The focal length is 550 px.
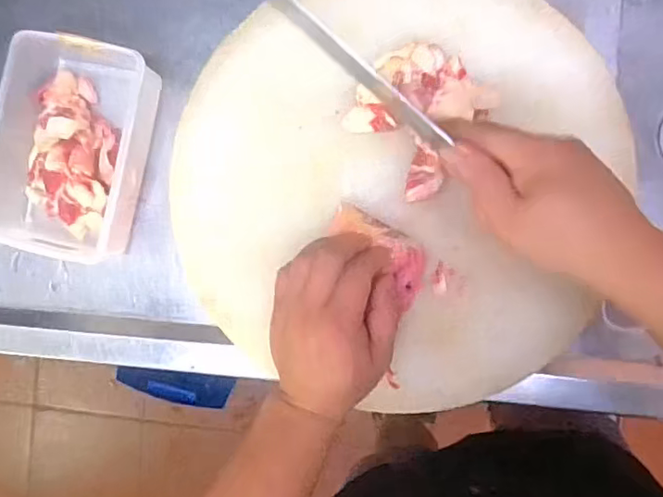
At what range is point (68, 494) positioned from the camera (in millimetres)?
1562

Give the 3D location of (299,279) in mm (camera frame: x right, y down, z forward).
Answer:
(-25, 23, 415)

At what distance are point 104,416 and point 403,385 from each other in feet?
4.026

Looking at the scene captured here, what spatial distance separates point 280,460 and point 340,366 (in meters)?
0.078

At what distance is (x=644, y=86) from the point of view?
79.9cm

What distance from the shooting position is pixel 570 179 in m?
0.336

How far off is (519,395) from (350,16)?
364mm

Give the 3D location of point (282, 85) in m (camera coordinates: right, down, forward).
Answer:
(-0.044, -0.146, 0.488)

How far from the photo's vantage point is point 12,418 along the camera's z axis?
4.906ft

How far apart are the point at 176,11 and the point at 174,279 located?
277mm

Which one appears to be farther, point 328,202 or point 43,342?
point 43,342

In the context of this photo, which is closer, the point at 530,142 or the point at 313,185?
the point at 530,142

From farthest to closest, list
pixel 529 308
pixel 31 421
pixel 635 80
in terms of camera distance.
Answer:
pixel 31 421
pixel 635 80
pixel 529 308

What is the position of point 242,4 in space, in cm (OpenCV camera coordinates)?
(-9.1, -24.7, 54.4)

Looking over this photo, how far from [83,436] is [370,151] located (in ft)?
4.489

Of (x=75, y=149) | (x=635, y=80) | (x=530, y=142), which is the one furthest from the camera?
(x=635, y=80)

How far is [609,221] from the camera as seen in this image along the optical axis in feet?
1.050

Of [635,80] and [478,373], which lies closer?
[478,373]

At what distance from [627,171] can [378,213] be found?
0.665ft

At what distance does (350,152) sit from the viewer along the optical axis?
494 mm

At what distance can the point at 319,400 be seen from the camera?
41.1 cm

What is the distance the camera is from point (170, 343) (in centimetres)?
55.2

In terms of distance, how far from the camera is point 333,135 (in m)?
0.493
